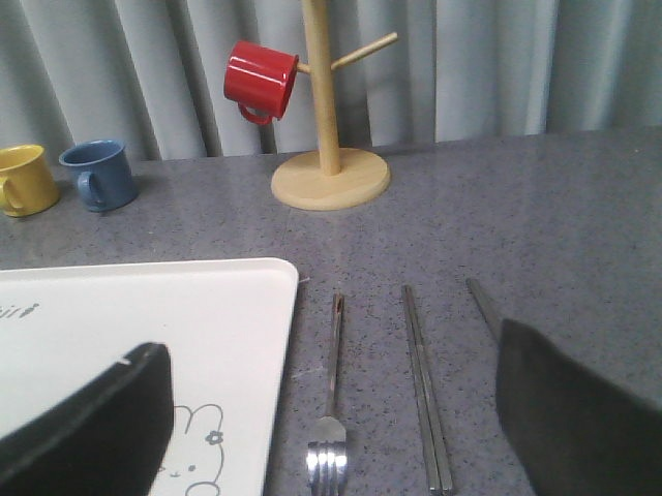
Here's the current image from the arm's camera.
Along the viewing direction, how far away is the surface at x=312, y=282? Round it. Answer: 47 centimeters from the camera.
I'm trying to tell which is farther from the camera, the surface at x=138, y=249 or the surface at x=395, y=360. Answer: It would be the surface at x=138, y=249.
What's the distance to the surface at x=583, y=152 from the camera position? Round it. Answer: Close to 63 centimeters.
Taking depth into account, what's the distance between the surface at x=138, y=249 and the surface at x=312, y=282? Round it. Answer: Roughly 20 centimeters.
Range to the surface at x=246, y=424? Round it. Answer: 35 centimeters or so.
